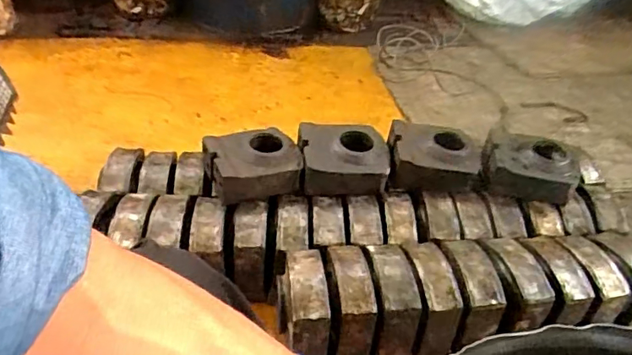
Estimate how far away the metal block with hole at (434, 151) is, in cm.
113.8
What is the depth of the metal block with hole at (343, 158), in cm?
111.7
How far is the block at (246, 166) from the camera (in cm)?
107.8
